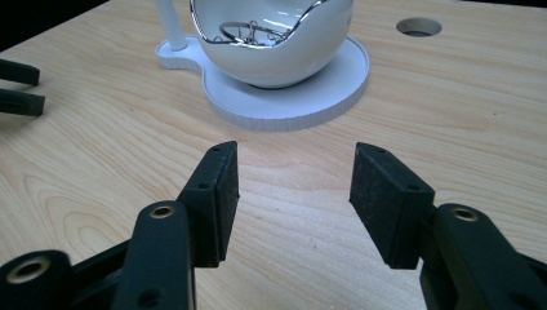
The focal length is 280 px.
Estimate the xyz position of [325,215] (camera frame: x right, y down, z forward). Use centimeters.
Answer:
(3.5, 4.0, 18.6)

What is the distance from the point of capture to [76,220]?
0.687 feet

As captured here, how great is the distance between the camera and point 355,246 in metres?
0.170

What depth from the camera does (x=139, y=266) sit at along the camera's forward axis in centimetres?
5.3

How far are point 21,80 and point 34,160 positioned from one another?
0.153 metres

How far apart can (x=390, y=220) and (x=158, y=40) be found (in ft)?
1.352

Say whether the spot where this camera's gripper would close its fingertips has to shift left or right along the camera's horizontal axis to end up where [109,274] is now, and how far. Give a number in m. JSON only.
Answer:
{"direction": "left", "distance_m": 0.047}

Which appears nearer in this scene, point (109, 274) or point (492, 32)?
point (109, 274)

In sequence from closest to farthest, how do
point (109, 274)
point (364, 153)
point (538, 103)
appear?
point (109, 274)
point (364, 153)
point (538, 103)

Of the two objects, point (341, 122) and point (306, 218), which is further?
point (341, 122)

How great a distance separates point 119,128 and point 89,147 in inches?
1.24

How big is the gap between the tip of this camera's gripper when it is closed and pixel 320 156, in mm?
110

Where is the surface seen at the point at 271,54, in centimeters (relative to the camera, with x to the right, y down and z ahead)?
(-0.1, -7.3, 20.5)

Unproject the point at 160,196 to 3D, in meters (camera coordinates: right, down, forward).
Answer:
(-0.086, 0.032, 0.213)

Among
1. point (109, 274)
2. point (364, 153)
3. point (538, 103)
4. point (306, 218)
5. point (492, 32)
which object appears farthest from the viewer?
point (492, 32)

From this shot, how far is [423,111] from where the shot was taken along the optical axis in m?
0.236

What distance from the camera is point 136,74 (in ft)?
1.121

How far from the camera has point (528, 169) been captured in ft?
0.620

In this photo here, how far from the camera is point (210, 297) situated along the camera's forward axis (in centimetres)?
16.2

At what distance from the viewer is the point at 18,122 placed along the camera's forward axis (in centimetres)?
30.7

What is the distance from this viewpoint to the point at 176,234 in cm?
6.1

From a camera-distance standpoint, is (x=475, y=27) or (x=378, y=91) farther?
(x=475, y=27)

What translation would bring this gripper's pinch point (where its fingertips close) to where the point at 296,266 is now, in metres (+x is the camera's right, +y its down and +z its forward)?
(0.005, 0.060, 0.055)

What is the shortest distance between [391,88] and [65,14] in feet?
2.809

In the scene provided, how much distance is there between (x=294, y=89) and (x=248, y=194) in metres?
0.109

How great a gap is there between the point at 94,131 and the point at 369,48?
303 millimetres

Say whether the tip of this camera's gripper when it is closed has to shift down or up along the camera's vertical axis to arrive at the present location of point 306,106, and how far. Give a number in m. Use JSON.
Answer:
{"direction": "up", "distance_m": 0.047}
